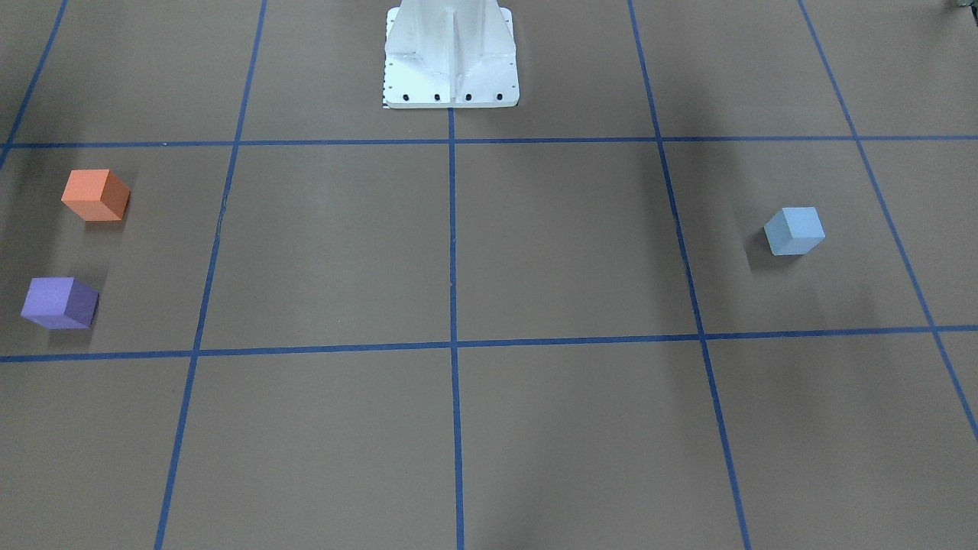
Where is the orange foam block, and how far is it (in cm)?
(92, 195), 84.2 cm
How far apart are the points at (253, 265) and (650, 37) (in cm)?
92.6
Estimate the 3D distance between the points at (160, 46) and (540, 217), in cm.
84.8
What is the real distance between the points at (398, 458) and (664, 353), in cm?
44.3
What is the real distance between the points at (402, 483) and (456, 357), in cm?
19.8
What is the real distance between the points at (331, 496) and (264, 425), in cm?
14.6
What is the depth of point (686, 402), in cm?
81.5
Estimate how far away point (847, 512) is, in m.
0.755
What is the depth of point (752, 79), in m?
1.097
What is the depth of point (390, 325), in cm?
84.2
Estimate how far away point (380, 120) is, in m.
1.013
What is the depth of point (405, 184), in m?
0.956
